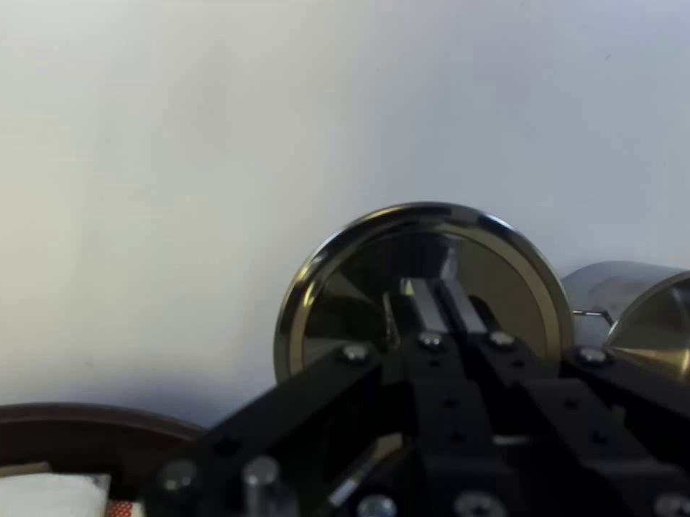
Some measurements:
The distance between the camera and point (x=60, y=49) comes out to 24.6 centimeters.
The distance between the camera and the lid at (x=507, y=280) comes out to 19.9 centimeters.
The distance between the camera and point (x=153, y=441) comes out to 23.8 centimeters.
The distance between the camera and point (x=307, y=400) comes out to 10.5 centimeters.
The distance between the camera and point (x=47, y=450) comes out to 24.5 centimeters.
